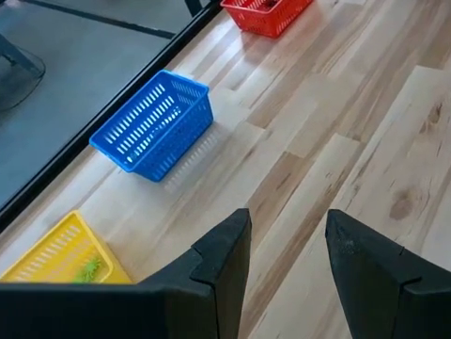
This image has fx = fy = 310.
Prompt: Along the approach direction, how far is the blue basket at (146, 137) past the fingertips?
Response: 36.7 centimetres.

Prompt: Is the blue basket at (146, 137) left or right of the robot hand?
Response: Left.

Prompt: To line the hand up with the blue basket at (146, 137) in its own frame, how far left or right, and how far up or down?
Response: Left: 19.5 centimetres, down: 5.5 centimetres.

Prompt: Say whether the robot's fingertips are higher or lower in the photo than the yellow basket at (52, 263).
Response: Higher.

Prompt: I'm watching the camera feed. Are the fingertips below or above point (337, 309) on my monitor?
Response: Above.

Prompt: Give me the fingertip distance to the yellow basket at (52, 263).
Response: 38.0 centimetres.

